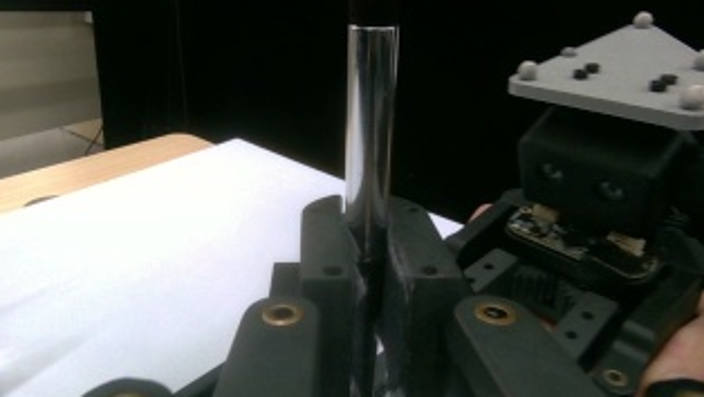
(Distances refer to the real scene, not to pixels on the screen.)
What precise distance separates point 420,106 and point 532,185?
879mm

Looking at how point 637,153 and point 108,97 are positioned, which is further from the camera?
point 108,97

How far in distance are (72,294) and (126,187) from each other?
17.0 centimetres

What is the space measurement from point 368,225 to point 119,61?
1373 mm

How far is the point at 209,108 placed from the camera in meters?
1.405

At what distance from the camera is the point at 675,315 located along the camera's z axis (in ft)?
0.485

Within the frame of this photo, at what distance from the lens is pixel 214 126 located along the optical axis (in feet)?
4.666

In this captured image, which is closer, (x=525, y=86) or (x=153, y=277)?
(x=525, y=86)

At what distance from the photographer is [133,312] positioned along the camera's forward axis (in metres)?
0.316

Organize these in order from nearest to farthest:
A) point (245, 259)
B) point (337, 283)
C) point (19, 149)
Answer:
point (337, 283) < point (245, 259) < point (19, 149)

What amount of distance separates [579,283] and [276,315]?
129 millimetres

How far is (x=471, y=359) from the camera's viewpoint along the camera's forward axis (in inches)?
2.60

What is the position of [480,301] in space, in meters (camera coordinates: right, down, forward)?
(0.020, 0.016, 0.076)

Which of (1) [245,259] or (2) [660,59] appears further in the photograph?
(1) [245,259]

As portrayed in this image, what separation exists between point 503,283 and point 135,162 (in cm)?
49.9

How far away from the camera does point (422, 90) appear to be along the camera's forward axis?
1017 millimetres

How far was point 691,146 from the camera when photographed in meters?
0.150

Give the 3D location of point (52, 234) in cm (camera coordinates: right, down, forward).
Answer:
(-24.2, 2.9, 37.3)

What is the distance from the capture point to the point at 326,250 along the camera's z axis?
8.6 cm

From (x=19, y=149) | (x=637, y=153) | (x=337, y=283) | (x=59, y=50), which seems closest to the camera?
(x=337, y=283)

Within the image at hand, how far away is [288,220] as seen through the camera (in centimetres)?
46.6

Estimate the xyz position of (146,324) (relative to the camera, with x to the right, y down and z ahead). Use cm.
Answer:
(-13.5, 8.3, 30.9)

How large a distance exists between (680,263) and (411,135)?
91.2 centimetres
